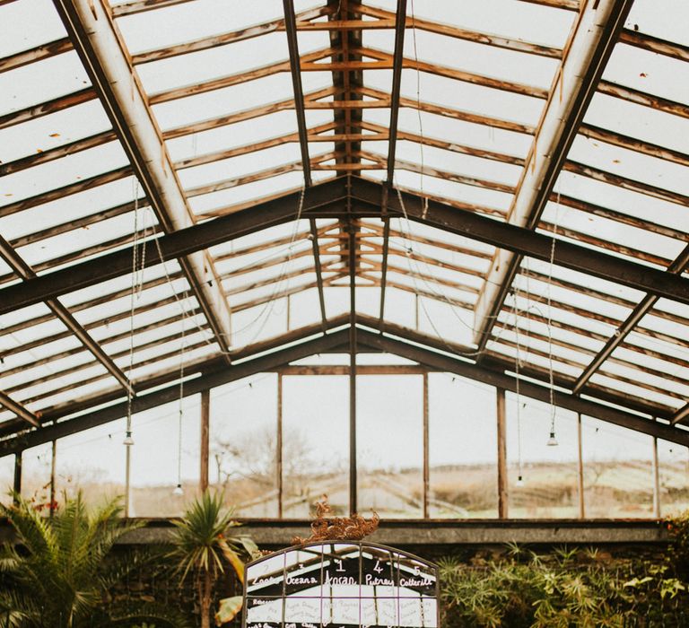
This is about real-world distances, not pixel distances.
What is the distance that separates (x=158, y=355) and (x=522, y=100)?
5.84 metres

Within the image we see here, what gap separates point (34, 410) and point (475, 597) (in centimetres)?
590

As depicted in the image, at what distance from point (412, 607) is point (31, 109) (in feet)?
14.9

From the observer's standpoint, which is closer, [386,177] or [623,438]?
[386,177]

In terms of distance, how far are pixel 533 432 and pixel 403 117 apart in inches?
216

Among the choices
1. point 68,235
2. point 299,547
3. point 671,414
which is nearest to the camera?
point 299,547

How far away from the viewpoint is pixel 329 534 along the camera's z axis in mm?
6523

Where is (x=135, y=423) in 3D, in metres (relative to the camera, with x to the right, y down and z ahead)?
(-2.83, 1.48, 11.57)

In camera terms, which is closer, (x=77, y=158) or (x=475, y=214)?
(x=77, y=158)

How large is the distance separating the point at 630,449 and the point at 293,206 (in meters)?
5.82

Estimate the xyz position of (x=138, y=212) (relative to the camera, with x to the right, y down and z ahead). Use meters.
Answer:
(-1.89, -0.94, 7.88)

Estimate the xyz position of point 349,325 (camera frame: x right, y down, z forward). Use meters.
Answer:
(0.07, 0.16, 12.02)

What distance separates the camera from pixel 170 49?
6.39 m

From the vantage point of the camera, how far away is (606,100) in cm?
640

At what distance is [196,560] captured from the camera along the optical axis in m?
9.71

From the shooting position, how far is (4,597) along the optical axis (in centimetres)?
879

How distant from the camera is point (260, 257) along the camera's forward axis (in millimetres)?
9711

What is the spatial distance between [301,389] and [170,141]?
521 centimetres

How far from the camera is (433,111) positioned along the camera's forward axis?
745 centimetres

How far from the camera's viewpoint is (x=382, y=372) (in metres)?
11.8

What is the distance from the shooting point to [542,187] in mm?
7520

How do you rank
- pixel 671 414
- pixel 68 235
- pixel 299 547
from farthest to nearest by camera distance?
pixel 671 414, pixel 68 235, pixel 299 547
